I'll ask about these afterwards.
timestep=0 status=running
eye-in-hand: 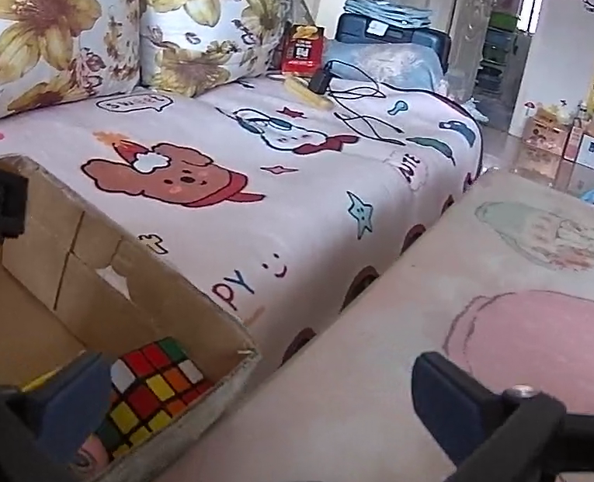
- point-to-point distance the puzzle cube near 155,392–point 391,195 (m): 0.741
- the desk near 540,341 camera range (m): 0.416
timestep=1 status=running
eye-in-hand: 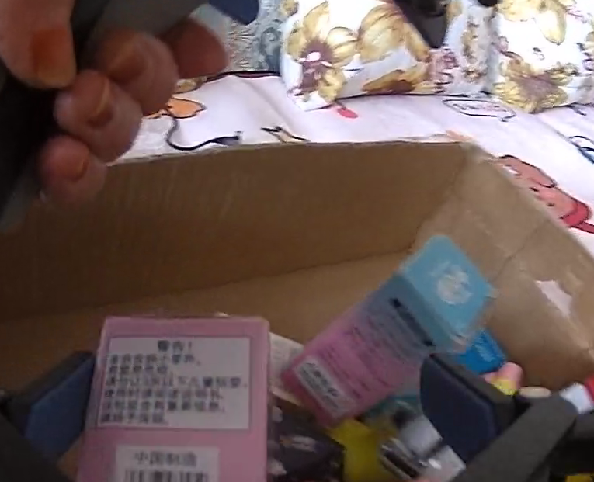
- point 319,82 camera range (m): 0.793
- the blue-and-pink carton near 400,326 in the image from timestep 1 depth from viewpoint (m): 0.182
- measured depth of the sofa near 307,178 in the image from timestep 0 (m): 0.888
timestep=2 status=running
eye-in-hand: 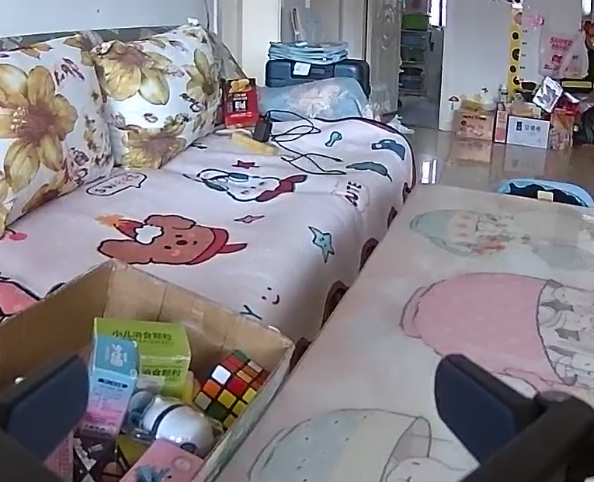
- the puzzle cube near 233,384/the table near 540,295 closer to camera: puzzle cube
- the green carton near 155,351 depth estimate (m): 0.423
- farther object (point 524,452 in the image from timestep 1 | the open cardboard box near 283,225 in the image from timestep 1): open cardboard box near 283,225 in the image from timestep 1
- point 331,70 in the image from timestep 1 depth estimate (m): 0.788
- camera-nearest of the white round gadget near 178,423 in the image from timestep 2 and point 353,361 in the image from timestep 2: white round gadget near 178,423 in the image from timestep 2
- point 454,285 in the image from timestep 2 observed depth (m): 0.699
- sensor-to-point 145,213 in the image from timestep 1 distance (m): 0.235
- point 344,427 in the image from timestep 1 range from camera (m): 0.209
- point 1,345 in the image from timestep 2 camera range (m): 0.396
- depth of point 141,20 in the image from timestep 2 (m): 1.735
